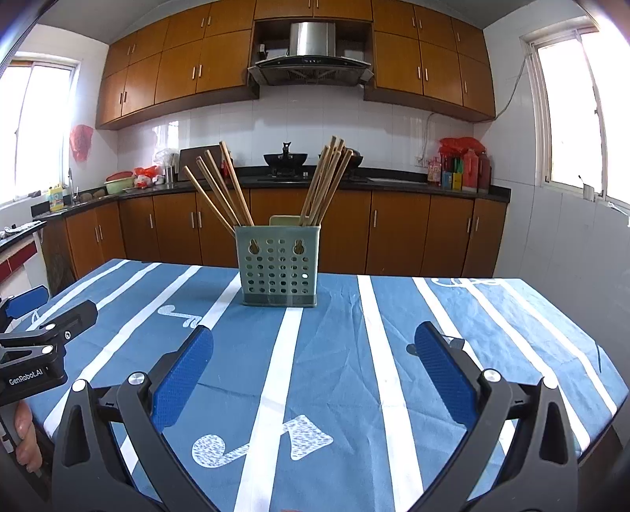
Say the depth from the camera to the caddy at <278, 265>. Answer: 0.37 m
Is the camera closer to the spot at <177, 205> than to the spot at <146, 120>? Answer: Yes
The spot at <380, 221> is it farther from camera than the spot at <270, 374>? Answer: Yes
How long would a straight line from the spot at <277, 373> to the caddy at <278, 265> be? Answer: 0.17 m
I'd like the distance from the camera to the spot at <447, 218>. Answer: 1.45 m
